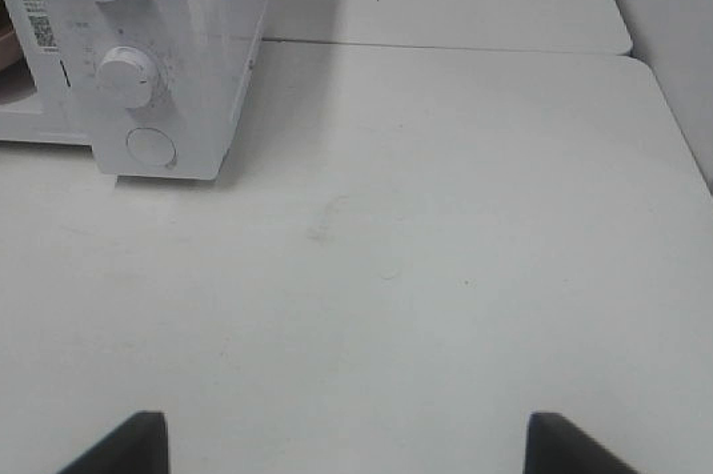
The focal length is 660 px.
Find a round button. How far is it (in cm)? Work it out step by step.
Pixel: (128, 76)
Edge pixels: (115, 103), (140, 52)
Apparent size = √((140 - 115)² + (103 - 52)²) = 57 px
Real size ≈ 3.9 cm
Depth = focal length × real size / apparent size = 660 × 3.9 / 57 = 45.2 cm
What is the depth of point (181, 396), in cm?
41.0
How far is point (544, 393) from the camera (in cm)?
41.6
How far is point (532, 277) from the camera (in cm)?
48.2
